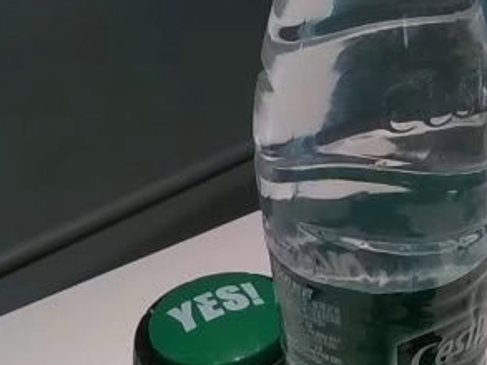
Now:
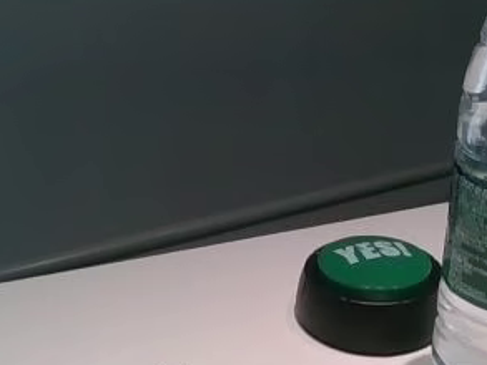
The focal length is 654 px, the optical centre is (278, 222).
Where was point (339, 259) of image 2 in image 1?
[175, 326]
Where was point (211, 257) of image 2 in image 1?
[37, 319]
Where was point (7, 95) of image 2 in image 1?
out of view
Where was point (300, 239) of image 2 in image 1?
[146, 270]
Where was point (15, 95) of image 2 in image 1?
out of view
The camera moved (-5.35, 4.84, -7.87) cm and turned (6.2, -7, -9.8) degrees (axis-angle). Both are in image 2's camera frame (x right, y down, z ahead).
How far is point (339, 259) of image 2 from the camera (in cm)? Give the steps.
Match in image 1: (175, 326)
Lens distortion: small
Corrected for the turn = (175, 326) rotated by (-6.2, 7, 9.8) degrees = (232, 385)
Disparity in y = 385 − 259 = 126 px
Pixels from centre = 385 − 222 = 163 px
Depth = (focal length × move down − pixels from centre × move ahead) / disparity = (654 × 4.84 − 163 × (-7.87)) / 126 = (3165.36 − (-1282.81)) / 126 = 4448.17 / 126 = 35.3 cm
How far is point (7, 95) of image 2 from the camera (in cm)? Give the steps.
Match in image 1: out of view, so can't triangulate
Depth ≈ 78.7 cm
